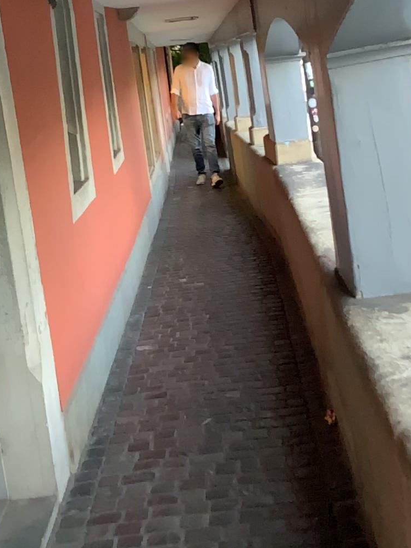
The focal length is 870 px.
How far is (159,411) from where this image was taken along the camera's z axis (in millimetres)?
4053

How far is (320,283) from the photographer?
3.66m

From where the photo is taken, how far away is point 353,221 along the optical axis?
2.99 m

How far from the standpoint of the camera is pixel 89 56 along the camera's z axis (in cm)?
478

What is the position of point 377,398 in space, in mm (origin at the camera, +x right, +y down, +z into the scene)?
(442, 319, 2262)

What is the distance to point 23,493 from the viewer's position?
3.23 m

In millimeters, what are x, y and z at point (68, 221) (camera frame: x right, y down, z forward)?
(-642, -248, 4132)

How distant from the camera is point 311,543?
2.80 metres

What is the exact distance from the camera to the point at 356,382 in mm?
2413

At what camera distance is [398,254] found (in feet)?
9.79

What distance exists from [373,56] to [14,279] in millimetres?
1456

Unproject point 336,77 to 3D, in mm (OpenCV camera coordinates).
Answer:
(453, -681, 2975)

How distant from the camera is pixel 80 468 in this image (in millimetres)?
3541
